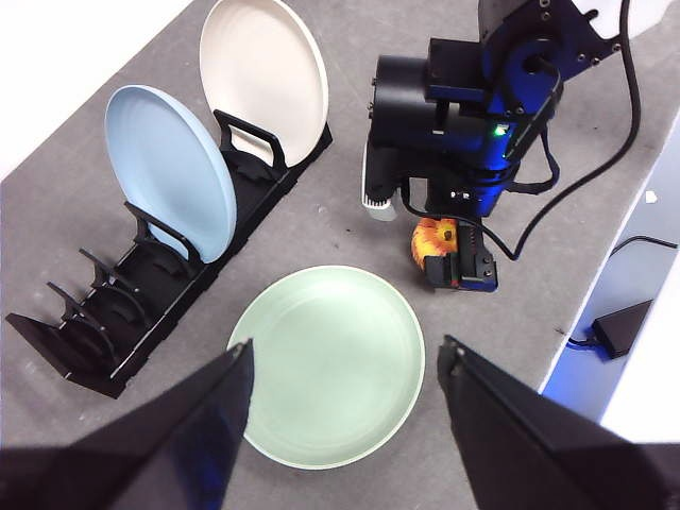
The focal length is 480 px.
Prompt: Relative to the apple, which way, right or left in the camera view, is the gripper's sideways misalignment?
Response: left

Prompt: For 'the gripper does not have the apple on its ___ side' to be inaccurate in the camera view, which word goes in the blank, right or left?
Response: right

